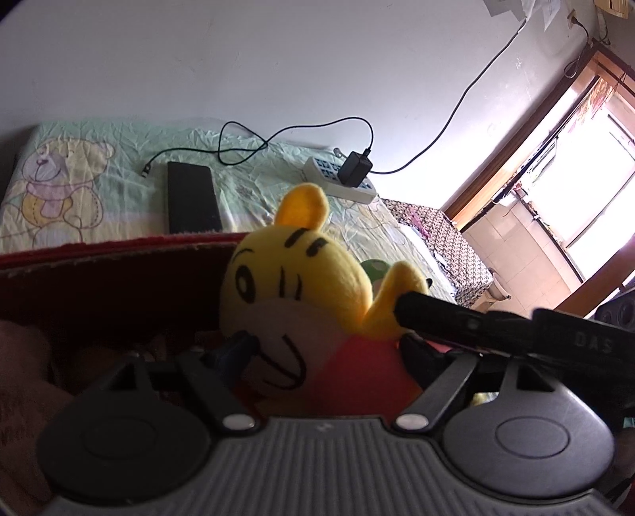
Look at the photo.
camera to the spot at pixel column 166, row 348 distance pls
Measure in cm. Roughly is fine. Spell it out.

Nineteen centimetres

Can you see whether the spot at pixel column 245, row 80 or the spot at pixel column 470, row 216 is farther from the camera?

The spot at pixel column 470, row 216

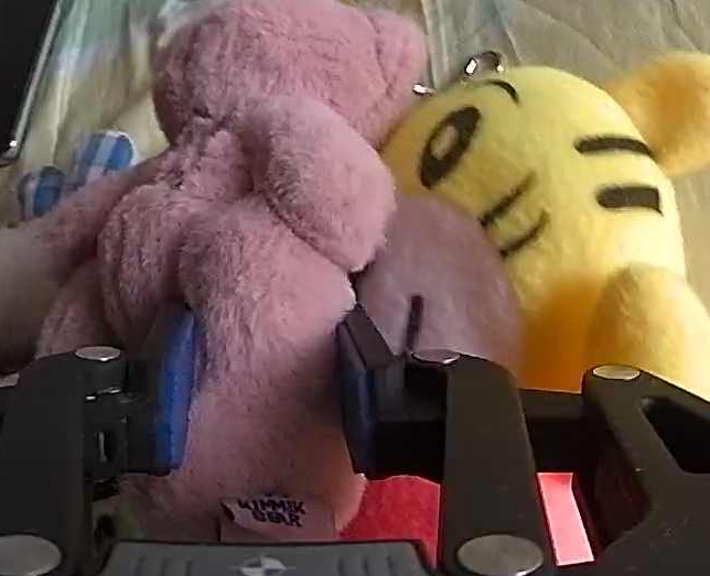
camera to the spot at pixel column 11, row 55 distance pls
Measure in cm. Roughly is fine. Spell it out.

Forty-three centimetres

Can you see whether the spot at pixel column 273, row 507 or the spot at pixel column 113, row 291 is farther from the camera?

The spot at pixel column 113, row 291

